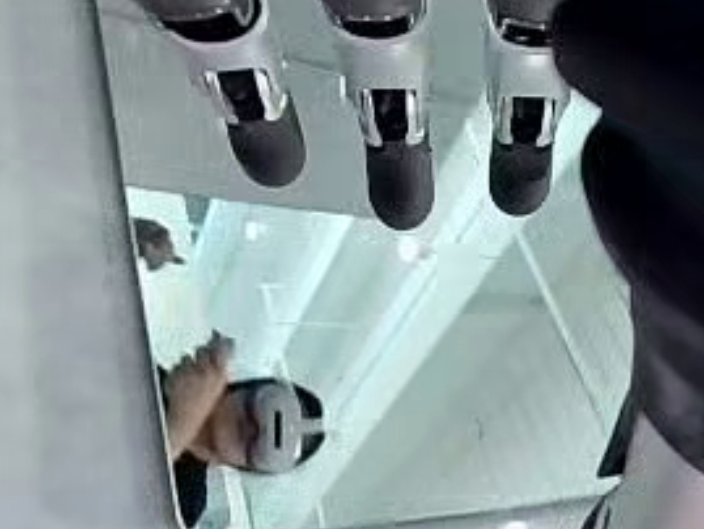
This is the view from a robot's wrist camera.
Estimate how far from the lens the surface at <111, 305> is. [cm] Approximately 34.5 centimeters
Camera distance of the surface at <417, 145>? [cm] Approximately 18.5 centimeters
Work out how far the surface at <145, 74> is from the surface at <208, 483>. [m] Approximately 0.226 meters
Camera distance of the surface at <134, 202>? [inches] Approximately 15.1 inches
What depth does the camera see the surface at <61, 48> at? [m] Approximately 0.432 meters
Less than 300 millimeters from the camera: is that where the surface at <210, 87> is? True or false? True
